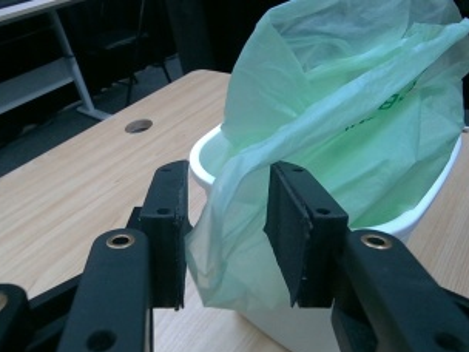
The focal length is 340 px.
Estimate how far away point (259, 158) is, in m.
0.12
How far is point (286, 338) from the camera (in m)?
0.24
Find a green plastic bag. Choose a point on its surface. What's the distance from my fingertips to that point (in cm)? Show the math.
Where the fingertips would meet: at (232, 207), depth ≈ 11.4 cm
Green plastic bag: at (346, 96), depth ≈ 12.3 cm
Forward = object depth - fingertip depth = 12.3 - 11.4 = 0.9 cm
Right of the fingertips ≈ 4.3 cm
Down from the fingertips ≈ -4.0 cm
Total distance = √(forward² + right² + down²) = √(0.9² + 4.3² + (-4.0)²) = 5.9 cm
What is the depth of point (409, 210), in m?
0.13
